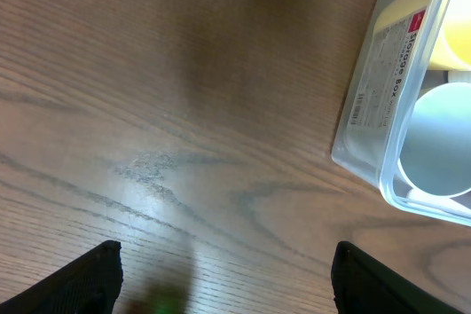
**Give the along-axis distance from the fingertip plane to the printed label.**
roughly 5.2 inches

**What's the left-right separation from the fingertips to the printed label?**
right by 4.4 inches

